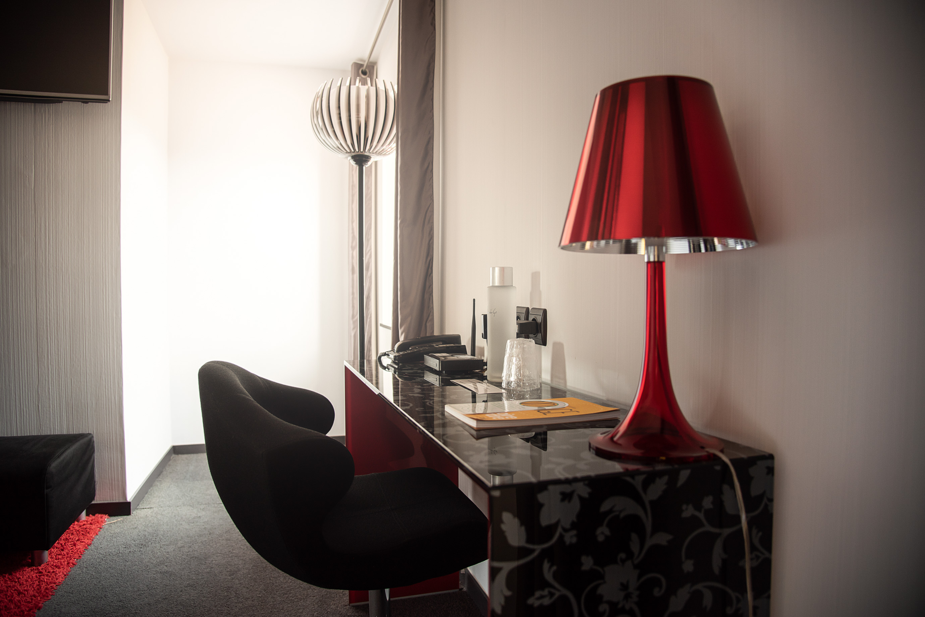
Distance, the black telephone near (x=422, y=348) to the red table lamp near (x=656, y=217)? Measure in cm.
95.2 cm
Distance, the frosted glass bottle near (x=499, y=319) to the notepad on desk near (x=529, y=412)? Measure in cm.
40.8 cm
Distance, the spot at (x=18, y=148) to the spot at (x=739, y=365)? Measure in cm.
226.3 cm
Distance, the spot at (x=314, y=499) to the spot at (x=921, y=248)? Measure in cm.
76.6 cm
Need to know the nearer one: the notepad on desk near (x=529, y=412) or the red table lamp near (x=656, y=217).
The red table lamp
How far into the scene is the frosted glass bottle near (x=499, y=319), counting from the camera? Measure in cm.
134.0 cm
